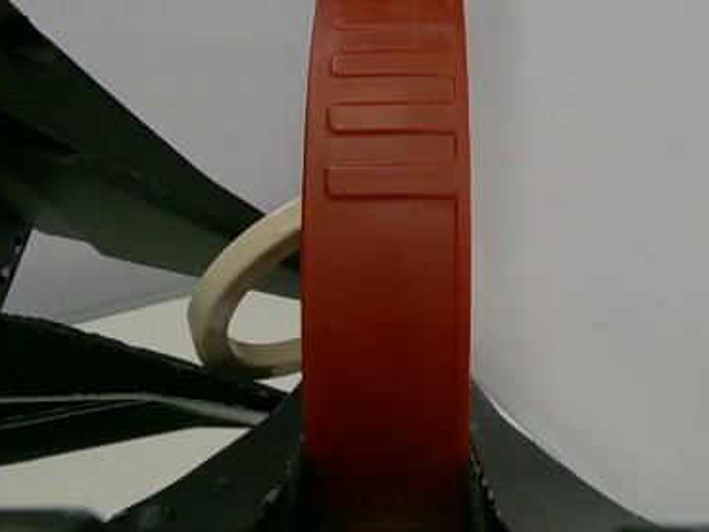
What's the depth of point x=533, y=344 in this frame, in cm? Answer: 77.3 centimetres.
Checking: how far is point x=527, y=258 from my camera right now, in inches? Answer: 29.8 inches.
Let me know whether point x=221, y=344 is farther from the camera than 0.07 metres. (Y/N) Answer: Y.
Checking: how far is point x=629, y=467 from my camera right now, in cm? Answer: 70.3 centimetres.
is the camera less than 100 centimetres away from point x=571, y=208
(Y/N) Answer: Y.
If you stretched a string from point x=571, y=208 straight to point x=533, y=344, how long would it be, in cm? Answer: 15.7 centimetres.
